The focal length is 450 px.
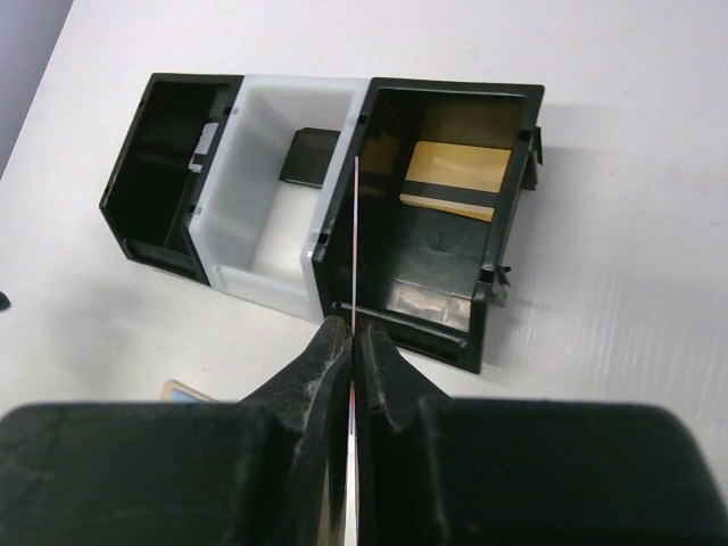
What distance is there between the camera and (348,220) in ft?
1.036

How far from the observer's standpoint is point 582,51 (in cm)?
34.7

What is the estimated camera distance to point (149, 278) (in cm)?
47.1

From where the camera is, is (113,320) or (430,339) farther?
(113,320)

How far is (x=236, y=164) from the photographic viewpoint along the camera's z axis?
1.228 ft

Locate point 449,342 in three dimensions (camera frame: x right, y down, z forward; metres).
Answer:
(0.058, 0.048, 0.294)

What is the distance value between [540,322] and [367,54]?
29.7 centimetres

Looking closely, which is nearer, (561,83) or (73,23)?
(561,83)

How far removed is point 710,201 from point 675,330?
8.8 cm

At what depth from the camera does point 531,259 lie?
324 millimetres

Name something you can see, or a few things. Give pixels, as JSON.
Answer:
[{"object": "edge-on card", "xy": [355, 238]}]

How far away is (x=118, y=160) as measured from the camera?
1.355 ft

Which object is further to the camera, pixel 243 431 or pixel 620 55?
pixel 620 55

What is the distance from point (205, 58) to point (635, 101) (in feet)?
1.478

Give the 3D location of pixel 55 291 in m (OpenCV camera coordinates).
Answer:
(-0.365, 0.026, 0.527)

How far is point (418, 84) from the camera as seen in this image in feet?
1.002

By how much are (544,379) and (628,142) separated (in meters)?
0.180

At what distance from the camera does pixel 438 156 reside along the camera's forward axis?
0.365 m
